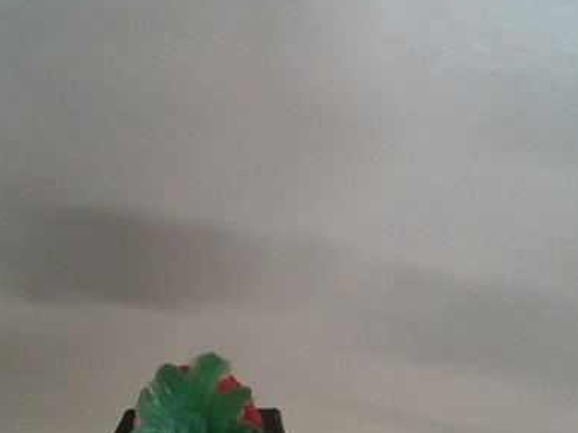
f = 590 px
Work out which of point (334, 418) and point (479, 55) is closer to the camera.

Point (479, 55)

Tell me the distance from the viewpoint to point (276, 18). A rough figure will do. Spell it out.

Twenty-one centimetres

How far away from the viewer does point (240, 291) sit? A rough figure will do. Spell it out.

Twenty-five centimetres

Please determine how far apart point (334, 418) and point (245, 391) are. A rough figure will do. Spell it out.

Fifteen centimetres

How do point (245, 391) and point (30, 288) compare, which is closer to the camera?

Point (245, 391)

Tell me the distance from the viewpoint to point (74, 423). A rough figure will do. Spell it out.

Twenty-eight centimetres

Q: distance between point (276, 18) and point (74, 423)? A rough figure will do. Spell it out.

Twenty-two centimetres

